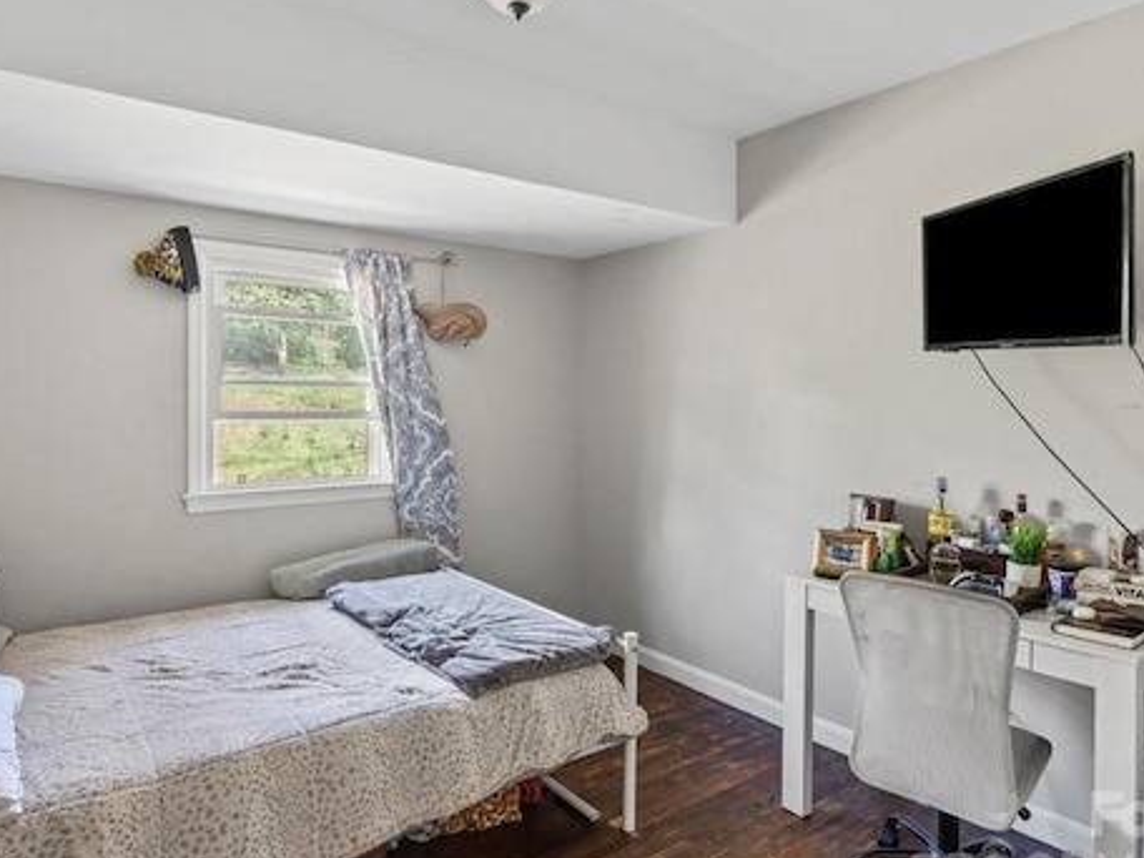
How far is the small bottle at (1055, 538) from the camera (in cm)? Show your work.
Opposite edges: (1059, 517), (1055, 564)
Physical size ≈ 15.2 cm
Size in pixels = sqrt((1059 - 1055)^2 + (564 - 517)^2) = 47 px
Focal length ≈ 710 px
Depth = focal length * physical size / size in pixels = 710 * 15.2 / 47 = 229.6 cm
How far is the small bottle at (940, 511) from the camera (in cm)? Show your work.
Opposite edges: (942, 476), (939, 543)
Physical size ≈ 23.7 cm
Size in pixels = sqrt((942 - 939)^2 + (543 - 476)^2) = 67 px
Depth = focal length * physical size / size in pixels = 710 * 23.7 / 67 = 251.1 cm
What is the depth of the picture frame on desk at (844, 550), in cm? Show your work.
Opposite edges: (814, 553), (875, 553)
Physical size ≈ 22.1 cm
Size in pixels = 875 - 814 = 61 px
Depth = focal length * physical size / size in pixels = 710 * 22.1 / 61 = 257.2 cm
